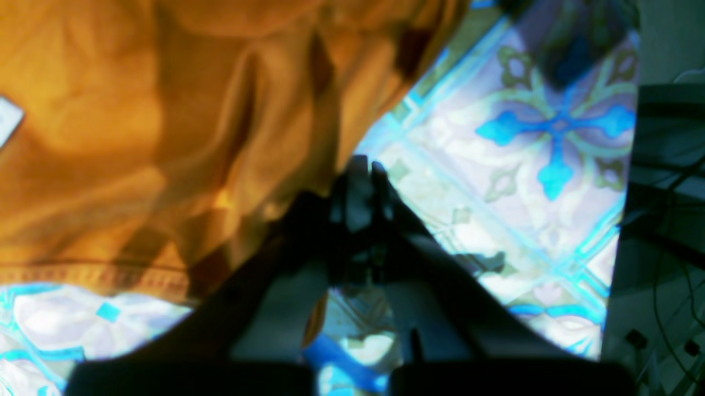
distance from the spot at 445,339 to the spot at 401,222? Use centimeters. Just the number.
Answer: 3.4
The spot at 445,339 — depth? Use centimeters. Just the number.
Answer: 6.2
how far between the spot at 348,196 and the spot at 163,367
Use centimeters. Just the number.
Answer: 6.3
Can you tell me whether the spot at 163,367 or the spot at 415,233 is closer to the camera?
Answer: spot at 163,367
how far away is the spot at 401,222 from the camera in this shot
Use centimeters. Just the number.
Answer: 8.6
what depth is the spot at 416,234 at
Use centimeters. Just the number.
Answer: 8.2
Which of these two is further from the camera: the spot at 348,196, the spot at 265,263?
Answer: spot at 348,196
